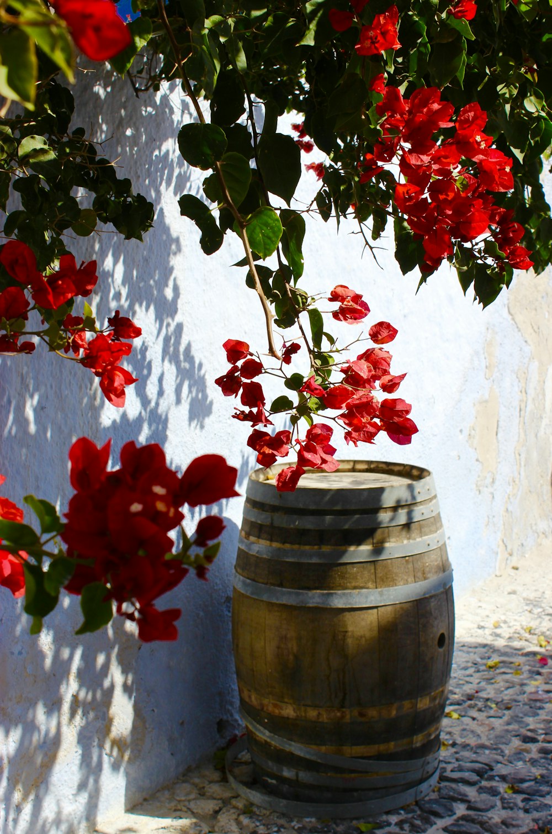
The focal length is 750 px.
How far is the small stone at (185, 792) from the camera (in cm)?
201.0
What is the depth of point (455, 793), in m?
1.989
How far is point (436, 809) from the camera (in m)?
1.916
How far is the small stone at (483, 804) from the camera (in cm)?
194.1
